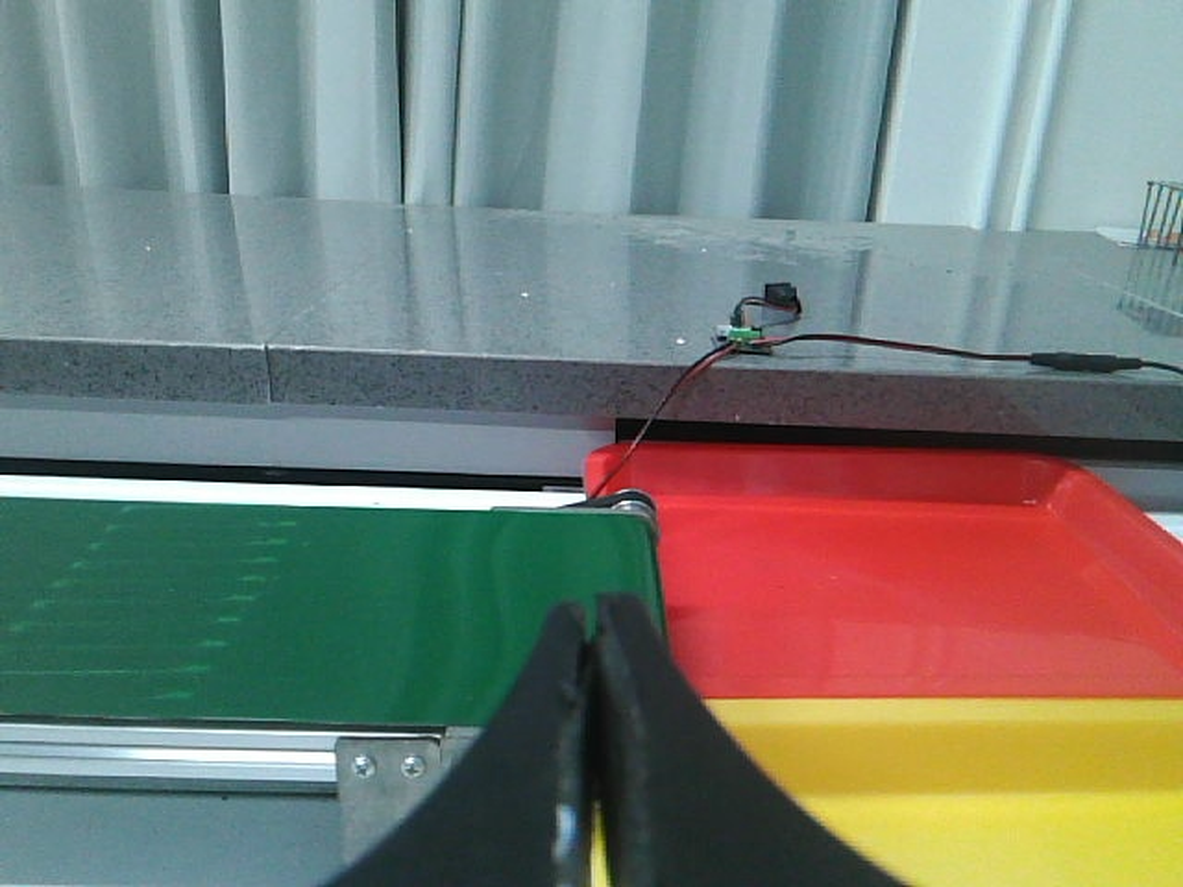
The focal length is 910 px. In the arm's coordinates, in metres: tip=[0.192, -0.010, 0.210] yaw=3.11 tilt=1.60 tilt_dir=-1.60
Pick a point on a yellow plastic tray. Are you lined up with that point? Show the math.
Yellow plastic tray: pixel (963, 793)
Going straight down, the gripper lands: below the picture
Error right in the picture: about 0.146 m
Error up in the picture: about 0.195 m
Picture right, in the arm's axes = (cos(yaw), sin(yaw)) = (cos(3.11), sin(3.11)) = (-1.000, 0.032)
Picture up, in the arm's axes = (-sin(yaw), cos(yaw)) = (-0.032, -1.000)
Move = error right * picture right + error up * picture up = 0.146 * (-1.000, 0.032) + 0.195 * (-0.032, -1.000) = (-0.152, -0.190) m
Goal = tip + move = (0.192, -0.010) + (-0.152, -0.190) = (0.040, -0.200) m
Length of the move = sqrt((-0.152)^2 + (-0.190)^2) = 0.243 m
Lined up (within 0.02 m)? 0.243 >= 0.02, so no
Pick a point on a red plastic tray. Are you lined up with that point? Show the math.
Red plastic tray: pixel (827, 571)
Going straight down, the gripper lands: below the picture
Error right in the picture: about 0.133 m
Error up in the picture: about 0.367 m
Picture right, in the arm's axes = (cos(yaw), sin(yaw)) = (cos(3.11), sin(3.11)) = (-1.000, 0.032)
Picture up, in the arm's axes = (-sin(yaw), cos(yaw)) = (-0.032, -1.000)
Move = error right * picture right + error up * picture up = 0.133 * (-1.000, 0.032) + 0.367 * (-0.032, -1.000) = (-0.145, -0.363) m
Goal = tip + move = (0.192, -0.010) + (-0.145, -0.363) = (0.047, -0.373) m
Length of the move = sqrt((-0.145)^2 + (-0.363)^2) = 0.391 m
Lined up (within 0.02 m)? 0.391 >= 0.02, so no
